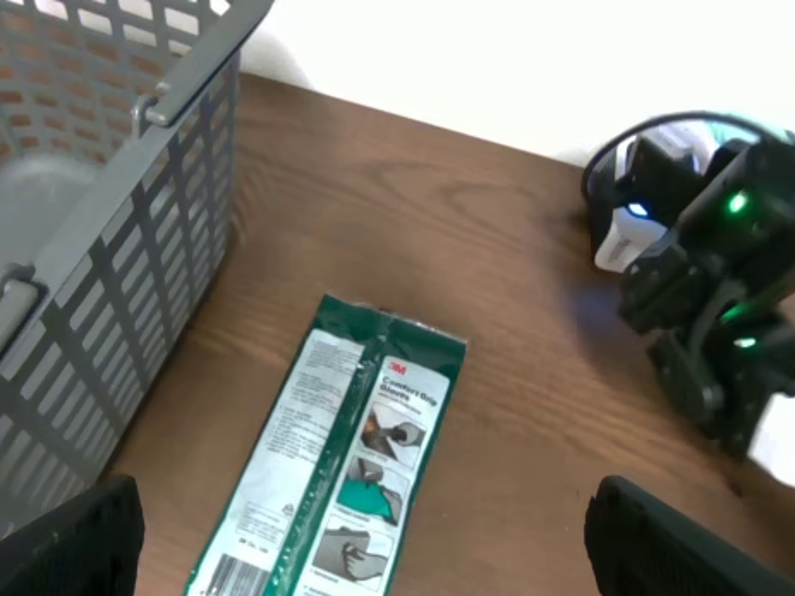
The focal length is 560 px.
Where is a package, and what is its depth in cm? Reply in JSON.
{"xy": [306, 543], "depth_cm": 40.8}
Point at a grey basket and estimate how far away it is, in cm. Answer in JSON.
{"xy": [19, 157], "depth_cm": 51.8}
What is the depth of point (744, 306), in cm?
32.6
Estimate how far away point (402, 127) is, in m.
0.656
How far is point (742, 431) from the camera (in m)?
0.330
